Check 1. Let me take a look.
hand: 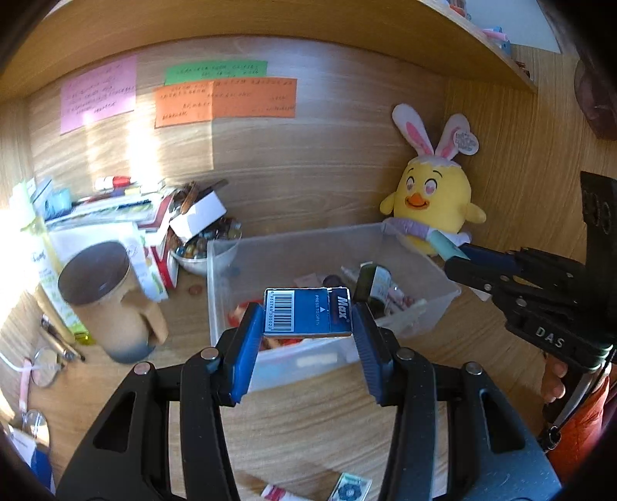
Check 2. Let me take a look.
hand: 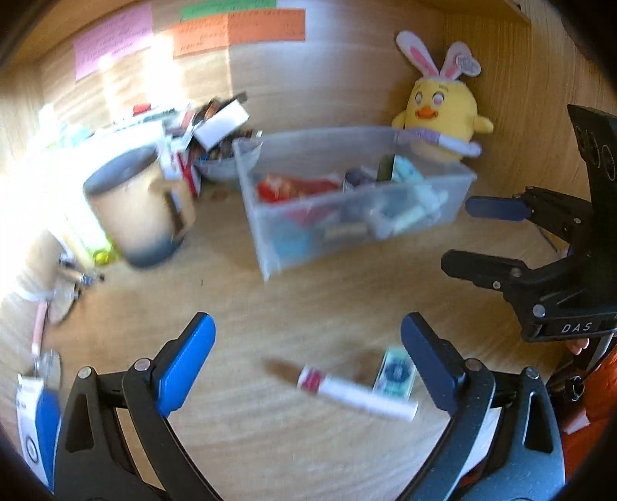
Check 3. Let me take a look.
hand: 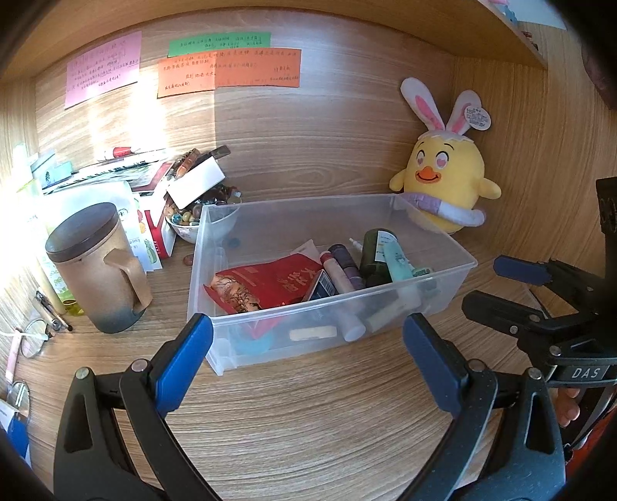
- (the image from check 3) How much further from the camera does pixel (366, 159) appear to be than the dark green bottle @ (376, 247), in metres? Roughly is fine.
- approx. 0.15 m
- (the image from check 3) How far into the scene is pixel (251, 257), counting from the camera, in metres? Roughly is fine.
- approx. 0.30 m
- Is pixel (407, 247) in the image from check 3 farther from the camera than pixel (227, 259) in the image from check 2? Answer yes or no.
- yes
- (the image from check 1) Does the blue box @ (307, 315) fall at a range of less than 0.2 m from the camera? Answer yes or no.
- yes
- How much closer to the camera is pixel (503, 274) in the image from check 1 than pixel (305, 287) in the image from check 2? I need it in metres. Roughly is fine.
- 0.09 m
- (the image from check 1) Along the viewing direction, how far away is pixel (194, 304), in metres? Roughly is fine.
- approx. 0.28 m
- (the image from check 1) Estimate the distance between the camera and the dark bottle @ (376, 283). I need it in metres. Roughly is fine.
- approx. 0.27 m
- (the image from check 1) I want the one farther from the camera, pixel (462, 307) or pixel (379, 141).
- pixel (379, 141)
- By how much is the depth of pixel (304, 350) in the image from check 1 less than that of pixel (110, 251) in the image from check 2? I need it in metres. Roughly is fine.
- 0.05 m
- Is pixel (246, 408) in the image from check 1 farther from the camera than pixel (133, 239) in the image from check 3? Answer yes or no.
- no
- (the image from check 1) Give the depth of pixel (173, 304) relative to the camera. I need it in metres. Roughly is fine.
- approx. 0.28 m
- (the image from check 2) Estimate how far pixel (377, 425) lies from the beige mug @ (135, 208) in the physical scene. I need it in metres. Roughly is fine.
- approx. 0.26 m
